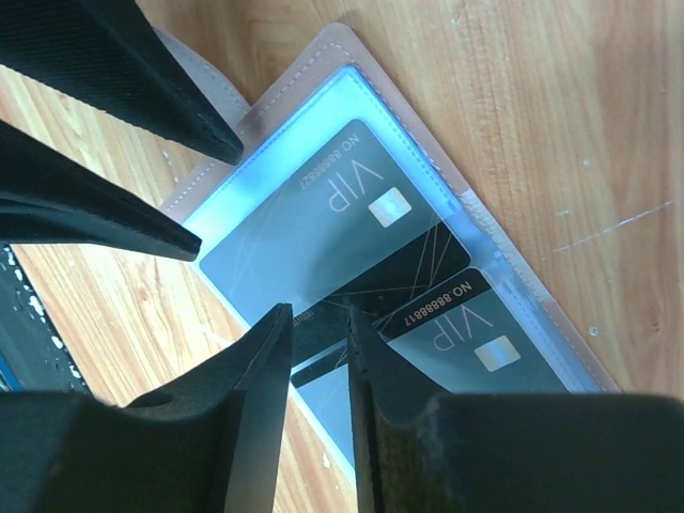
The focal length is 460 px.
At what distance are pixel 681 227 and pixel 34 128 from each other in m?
0.229

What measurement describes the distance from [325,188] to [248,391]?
0.259 feet

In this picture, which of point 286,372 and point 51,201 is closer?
point 51,201

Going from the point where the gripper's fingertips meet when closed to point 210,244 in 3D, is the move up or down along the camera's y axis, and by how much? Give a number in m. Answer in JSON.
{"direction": "up", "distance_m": 0.023}

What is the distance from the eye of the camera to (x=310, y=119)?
140mm

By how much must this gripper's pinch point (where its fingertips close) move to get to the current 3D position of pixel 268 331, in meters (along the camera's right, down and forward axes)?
(-0.010, 0.000, -0.033)

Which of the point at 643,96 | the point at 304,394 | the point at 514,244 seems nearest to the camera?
the point at 643,96

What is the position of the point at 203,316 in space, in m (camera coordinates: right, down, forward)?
(-0.060, 0.026, 0.198)

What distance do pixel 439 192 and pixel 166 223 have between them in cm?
7.6

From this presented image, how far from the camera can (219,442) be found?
0.215ft

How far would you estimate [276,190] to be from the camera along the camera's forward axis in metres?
0.153

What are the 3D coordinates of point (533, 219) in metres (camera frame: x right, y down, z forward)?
(0.055, -0.011, 0.133)

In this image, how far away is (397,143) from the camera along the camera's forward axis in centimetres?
13.4

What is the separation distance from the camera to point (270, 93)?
0.143 meters

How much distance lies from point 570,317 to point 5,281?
266mm

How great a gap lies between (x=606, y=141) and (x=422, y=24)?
0.057 m

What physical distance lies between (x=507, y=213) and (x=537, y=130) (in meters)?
0.024

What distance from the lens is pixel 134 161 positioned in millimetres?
175

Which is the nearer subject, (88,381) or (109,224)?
(109,224)

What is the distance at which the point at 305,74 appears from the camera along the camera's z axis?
136mm

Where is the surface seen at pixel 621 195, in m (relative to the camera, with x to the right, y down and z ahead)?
(0.074, -0.016, 0.123)

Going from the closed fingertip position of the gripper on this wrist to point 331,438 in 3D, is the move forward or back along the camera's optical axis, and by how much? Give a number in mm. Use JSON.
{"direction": "forward", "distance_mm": 28}

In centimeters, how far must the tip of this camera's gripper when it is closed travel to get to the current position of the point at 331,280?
1.4

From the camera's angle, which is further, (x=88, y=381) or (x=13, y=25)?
(x=88, y=381)

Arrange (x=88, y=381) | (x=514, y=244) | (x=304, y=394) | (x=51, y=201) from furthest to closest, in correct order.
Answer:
(x=88, y=381) > (x=304, y=394) > (x=514, y=244) > (x=51, y=201)

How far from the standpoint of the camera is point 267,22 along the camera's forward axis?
5.33 inches

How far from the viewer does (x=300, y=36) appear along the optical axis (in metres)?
0.134
